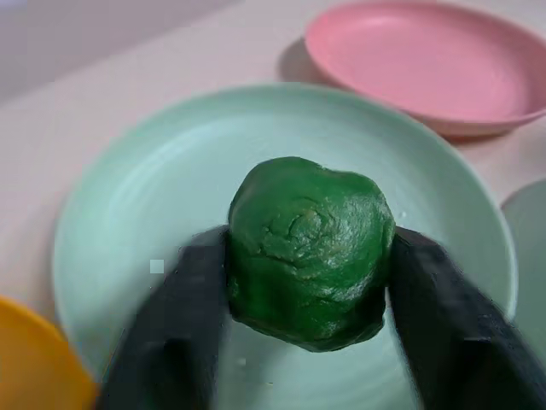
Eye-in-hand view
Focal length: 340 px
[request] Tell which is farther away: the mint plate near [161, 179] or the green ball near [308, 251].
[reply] the mint plate
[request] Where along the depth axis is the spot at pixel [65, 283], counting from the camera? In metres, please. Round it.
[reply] 0.14 metres
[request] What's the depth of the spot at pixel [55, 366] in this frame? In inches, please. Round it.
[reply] 5 inches
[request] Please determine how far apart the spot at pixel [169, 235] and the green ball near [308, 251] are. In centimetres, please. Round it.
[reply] 11 centimetres
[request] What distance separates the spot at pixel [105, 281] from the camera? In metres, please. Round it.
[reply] 0.14 metres
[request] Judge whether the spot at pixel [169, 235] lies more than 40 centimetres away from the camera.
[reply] no
